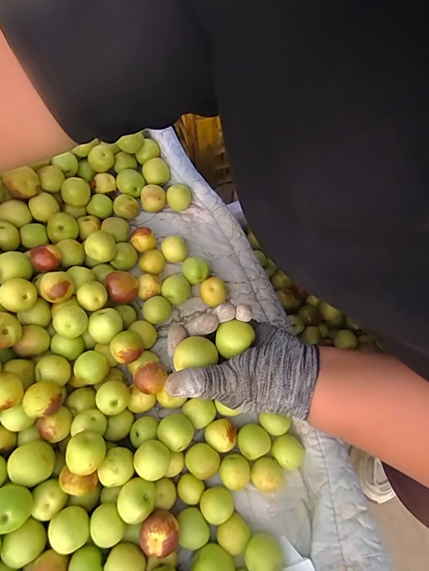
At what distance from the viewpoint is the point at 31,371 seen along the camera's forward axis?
0.38 metres

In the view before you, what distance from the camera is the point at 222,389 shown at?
291 millimetres

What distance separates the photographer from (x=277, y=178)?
27.2 centimetres

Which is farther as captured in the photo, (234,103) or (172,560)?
(172,560)

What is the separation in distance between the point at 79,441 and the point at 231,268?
27.3cm

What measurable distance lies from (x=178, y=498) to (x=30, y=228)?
36.2 cm

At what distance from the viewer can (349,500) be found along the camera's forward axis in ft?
1.18

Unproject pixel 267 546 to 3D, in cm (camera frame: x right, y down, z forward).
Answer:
(5.4, 26.1, 35.1)

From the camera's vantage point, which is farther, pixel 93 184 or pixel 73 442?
pixel 93 184

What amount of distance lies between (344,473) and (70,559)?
27.9 centimetres

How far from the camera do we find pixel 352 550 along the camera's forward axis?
341 mm

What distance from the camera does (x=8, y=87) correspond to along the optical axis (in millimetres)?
274

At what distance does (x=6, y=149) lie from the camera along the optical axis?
31.2 cm

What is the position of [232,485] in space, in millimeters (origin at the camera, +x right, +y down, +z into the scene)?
(19, 207, 365)

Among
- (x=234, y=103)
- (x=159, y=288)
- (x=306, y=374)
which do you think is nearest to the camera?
(x=234, y=103)

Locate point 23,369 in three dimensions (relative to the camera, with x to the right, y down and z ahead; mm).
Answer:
(-204, 90, 379)

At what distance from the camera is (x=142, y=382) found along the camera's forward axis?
0.37 meters

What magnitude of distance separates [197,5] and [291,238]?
0.17 meters

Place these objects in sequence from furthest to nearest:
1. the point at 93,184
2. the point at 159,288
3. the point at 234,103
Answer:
the point at 93,184 → the point at 159,288 → the point at 234,103

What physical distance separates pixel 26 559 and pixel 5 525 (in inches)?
1.82

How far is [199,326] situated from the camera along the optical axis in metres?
0.32

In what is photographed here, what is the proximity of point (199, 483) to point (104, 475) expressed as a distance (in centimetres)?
10.0

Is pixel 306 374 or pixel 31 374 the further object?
pixel 31 374
